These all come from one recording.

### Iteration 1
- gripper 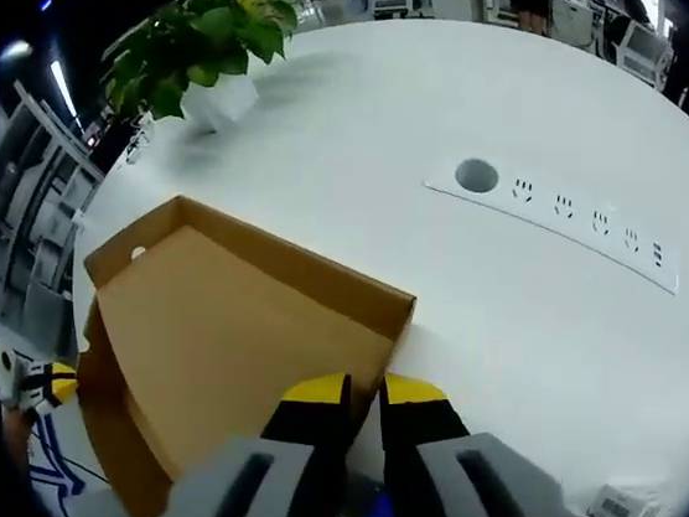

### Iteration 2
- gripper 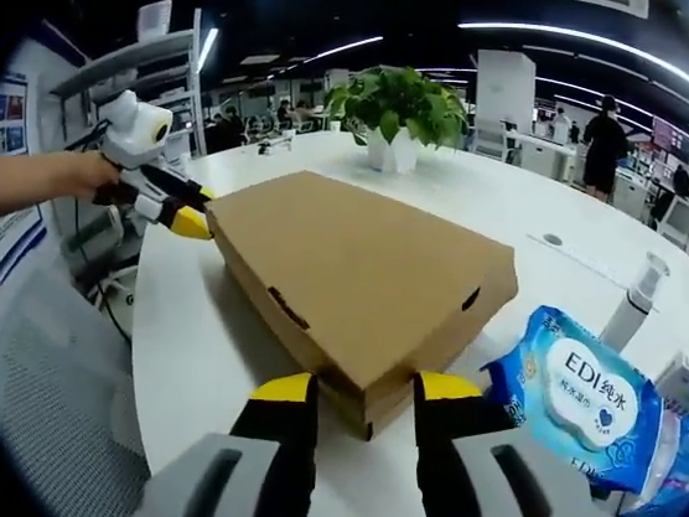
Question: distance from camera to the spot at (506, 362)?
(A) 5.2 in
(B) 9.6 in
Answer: (A) 5.2 in

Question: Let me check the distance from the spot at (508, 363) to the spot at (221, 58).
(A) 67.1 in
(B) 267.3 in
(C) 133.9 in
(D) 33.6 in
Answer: (B) 267.3 in

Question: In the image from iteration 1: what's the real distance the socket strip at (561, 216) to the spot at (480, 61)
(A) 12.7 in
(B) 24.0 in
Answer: (A) 12.7 in

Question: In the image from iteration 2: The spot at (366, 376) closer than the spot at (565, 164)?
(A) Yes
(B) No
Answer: (A) Yes

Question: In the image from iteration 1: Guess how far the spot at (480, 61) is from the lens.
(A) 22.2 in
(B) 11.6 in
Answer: (B) 11.6 in

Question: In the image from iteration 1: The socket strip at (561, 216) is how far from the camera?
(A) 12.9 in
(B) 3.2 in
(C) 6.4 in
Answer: (C) 6.4 in

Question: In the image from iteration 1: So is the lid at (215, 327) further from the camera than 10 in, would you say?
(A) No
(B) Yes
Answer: (A) No

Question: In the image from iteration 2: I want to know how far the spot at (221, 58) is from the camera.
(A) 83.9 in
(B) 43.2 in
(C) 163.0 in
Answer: (C) 163.0 in

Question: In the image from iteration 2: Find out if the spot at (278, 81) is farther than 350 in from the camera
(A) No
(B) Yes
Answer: (A) No

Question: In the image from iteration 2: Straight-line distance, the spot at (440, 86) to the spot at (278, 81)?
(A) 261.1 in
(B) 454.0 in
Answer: (A) 261.1 in

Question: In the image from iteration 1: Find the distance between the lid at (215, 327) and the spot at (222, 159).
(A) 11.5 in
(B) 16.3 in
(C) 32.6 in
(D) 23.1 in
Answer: (A) 11.5 in

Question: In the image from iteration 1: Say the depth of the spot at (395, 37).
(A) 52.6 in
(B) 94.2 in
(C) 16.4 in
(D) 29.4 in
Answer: (C) 16.4 in

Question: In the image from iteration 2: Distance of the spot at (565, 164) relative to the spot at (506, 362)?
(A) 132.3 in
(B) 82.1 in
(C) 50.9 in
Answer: (A) 132.3 in

